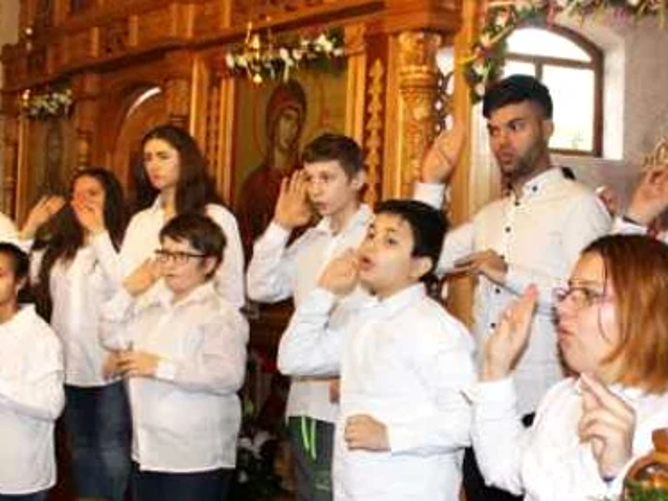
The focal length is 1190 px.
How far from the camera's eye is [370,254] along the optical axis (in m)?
3.40

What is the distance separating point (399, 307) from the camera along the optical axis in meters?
3.37

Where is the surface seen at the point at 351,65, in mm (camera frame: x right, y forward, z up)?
(102, 6979, 1082)

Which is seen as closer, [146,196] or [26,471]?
[26,471]

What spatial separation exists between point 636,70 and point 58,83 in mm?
5046

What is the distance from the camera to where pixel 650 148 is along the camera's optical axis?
836cm

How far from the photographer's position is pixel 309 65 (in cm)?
745

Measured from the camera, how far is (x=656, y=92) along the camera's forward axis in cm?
854

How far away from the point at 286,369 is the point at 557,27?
15.3ft

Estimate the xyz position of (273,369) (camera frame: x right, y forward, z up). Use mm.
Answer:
(-364, 7290, -723)

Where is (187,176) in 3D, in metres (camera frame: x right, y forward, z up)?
(-0.63, 5.20, 0.32)

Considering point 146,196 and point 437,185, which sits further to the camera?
point 146,196

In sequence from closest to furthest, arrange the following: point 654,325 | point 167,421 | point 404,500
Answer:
1. point 654,325
2. point 404,500
3. point 167,421

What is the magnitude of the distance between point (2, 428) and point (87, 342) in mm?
1804

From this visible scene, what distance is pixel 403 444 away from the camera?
3.11 m

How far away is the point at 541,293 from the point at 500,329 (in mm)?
1371

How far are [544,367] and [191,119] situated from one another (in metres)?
4.98

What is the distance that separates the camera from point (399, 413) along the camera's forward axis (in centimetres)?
322

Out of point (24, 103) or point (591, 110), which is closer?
point (591, 110)

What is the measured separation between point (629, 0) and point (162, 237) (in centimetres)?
252

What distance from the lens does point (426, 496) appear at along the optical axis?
10.4ft

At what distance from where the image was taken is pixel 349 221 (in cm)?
448

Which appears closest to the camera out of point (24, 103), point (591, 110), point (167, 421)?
point (167, 421)
